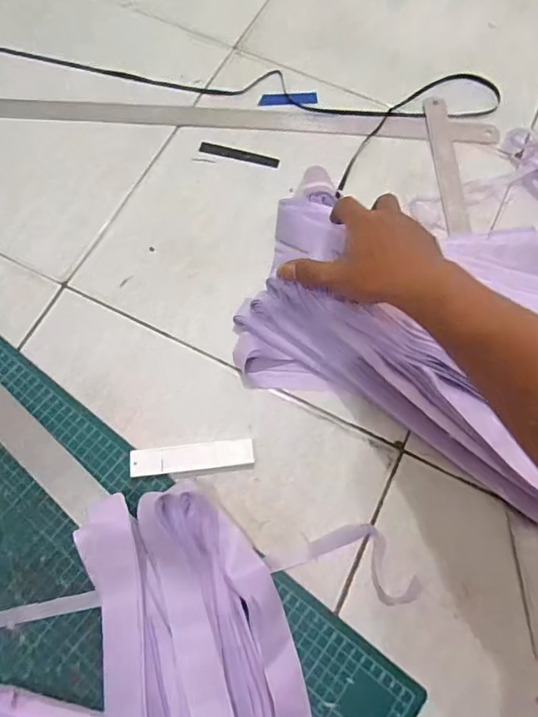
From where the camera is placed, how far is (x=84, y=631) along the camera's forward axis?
41.4 cm

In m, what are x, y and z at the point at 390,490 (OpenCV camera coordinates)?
(0.117, 0.127, 0.459)

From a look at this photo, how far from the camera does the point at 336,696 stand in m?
0.40

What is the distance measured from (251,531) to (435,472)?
7.30 inches

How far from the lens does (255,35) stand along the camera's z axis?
0.64 metres

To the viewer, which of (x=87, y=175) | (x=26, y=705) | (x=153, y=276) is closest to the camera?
(x=26, y=705)

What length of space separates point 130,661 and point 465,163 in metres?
0.63

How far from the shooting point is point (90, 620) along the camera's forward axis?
1.370 feet

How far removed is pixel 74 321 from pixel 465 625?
0.48 metres

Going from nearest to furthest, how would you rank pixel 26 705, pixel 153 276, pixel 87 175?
pixel 26 705 < pixel 153 276 < pixel 87 175

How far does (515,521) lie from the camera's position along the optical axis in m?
0.45

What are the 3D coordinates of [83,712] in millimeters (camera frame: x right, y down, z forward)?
(-153, 292, 394)

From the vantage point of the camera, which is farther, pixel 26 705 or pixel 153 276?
pixel 153 276

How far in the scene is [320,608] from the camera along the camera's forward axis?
1.394 feet

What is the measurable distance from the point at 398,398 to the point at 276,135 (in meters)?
0.36

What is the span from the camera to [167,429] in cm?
47.8

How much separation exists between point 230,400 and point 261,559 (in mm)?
153

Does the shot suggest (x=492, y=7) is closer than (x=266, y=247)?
No

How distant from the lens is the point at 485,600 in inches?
16.88

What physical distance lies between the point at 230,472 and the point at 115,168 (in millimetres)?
400

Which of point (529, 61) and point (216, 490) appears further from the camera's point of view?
point (529, 61)

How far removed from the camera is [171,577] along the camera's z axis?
0.39 meters

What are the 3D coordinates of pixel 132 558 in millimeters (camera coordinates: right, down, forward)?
(-117, 171, 407)
